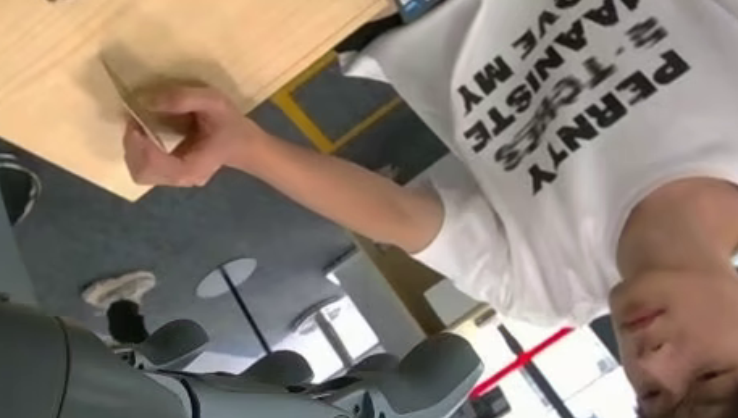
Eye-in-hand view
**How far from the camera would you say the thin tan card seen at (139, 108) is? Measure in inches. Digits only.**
22.1

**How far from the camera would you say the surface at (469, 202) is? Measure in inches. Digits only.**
34.6

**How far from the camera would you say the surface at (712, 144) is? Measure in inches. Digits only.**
30.0

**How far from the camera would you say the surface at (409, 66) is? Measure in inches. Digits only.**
38.1

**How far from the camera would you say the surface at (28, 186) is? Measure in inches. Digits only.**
66.9

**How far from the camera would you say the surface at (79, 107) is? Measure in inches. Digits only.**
20.7

